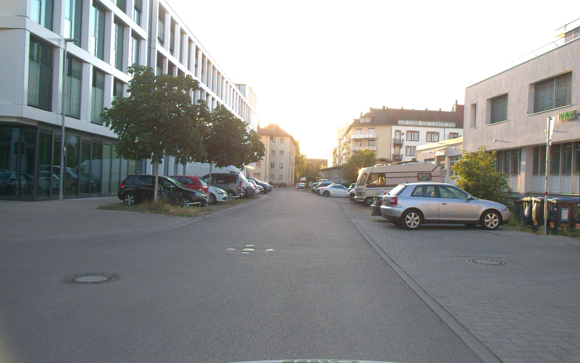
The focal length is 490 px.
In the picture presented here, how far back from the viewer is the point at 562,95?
25.9m

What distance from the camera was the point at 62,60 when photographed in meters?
22.6

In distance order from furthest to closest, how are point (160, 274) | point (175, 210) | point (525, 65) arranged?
1. point (525, 65)
2. point (175, 210)
3. point (160, 274)

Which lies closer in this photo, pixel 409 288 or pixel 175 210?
pixel 409 288

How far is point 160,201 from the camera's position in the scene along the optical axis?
20.4 metres

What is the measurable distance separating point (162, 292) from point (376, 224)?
35.6 feet

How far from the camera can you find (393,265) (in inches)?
349

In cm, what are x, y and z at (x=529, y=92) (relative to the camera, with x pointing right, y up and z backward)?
(1374, 480, -2853)

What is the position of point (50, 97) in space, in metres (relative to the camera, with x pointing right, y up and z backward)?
(-11.25, 3.56, -22.48)

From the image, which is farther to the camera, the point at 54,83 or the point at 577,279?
the point at 54,83

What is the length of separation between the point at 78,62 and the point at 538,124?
24975 millimetres

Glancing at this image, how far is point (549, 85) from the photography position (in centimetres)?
2703

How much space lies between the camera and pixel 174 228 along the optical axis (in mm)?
14729

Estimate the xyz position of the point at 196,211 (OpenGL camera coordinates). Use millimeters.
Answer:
(-4029, -1300, -20001)

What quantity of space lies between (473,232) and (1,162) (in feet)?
188

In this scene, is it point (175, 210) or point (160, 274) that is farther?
point (175, 210)

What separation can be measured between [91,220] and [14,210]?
3517 millimetres

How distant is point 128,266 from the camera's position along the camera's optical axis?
8258 mm

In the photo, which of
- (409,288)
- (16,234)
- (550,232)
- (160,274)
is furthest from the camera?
(550,232)

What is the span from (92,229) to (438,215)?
1040 centimetres

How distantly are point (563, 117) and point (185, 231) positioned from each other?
20.7 meters

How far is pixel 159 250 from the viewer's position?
10.1 metres

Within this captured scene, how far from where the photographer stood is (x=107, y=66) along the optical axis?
27.5 meters
